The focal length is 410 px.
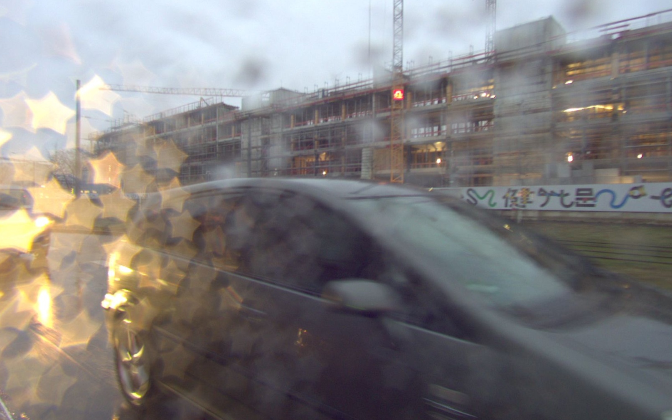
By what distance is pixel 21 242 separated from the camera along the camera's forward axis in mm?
9075

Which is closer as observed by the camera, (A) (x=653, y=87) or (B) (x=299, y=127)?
(A) (x=653, y=87)

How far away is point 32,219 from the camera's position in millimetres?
9469

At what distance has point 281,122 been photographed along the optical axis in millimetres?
67846

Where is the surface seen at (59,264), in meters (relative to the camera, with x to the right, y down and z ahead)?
(-6.03, 1.16, 9.00)

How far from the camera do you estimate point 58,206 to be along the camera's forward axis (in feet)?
107

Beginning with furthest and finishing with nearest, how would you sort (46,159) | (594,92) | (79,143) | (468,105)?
(468,105) → (594,92) → (46,159) → (79,143)

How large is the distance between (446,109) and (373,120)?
34.6ft

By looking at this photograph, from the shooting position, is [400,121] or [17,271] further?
[400,121]

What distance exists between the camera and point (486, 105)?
46.7 m

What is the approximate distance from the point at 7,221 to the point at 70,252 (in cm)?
179

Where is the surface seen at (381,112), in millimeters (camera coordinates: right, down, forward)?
(6052, -12494, 54499)

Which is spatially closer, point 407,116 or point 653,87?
point 653,87

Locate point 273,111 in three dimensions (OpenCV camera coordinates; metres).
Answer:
(-10.12, -15.60, 66.78)

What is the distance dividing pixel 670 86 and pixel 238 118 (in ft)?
195

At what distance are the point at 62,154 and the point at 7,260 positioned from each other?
91.9 ft

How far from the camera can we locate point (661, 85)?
128 feet

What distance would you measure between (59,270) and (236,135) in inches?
2804

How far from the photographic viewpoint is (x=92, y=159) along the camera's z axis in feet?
83.5

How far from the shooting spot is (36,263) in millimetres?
9210

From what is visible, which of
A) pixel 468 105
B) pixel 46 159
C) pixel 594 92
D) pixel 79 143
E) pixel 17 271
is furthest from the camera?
pixel 468 105

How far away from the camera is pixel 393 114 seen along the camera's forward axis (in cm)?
4929

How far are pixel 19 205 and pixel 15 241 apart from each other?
253 cm
